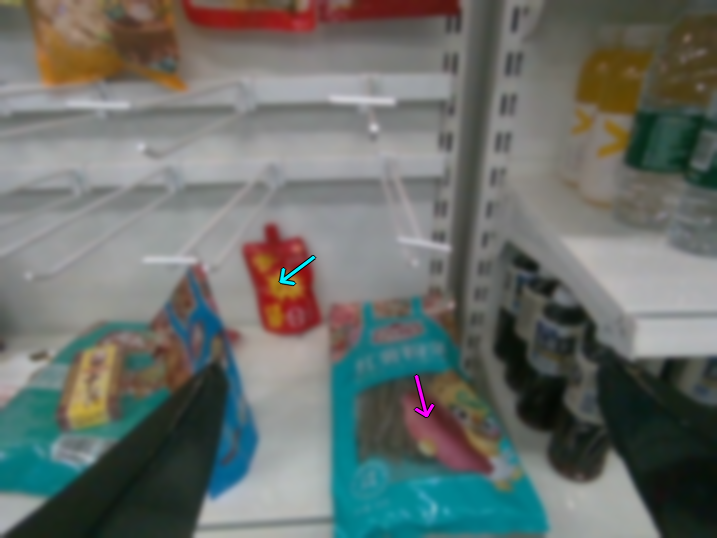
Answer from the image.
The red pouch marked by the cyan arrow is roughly 9.4 cm across.
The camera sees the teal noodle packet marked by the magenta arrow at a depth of 50.9 cm.
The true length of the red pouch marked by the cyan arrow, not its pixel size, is 17.9 cm.
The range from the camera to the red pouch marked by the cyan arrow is 69.3 cm.
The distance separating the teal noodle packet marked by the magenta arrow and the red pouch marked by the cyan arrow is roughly 30.9 cm.
